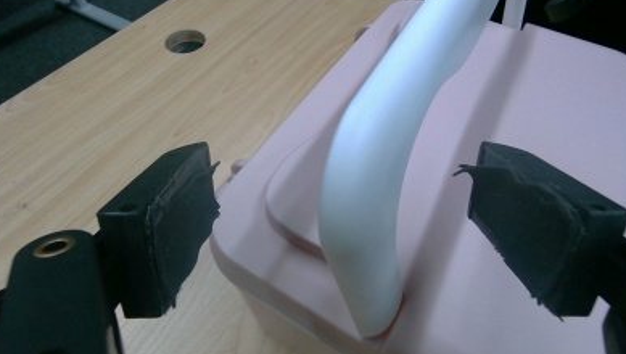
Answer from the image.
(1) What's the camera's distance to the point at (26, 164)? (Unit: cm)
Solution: approx. 32.5 cm
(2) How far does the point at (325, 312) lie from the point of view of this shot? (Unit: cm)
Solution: approx. 12.7 cm
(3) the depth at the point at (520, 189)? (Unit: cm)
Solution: approx. 8.0 cm
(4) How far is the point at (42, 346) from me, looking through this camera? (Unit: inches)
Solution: approx. 1.9 in
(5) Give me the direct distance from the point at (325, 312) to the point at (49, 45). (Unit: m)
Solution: approx. 1.823 m
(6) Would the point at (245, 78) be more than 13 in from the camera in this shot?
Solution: yes
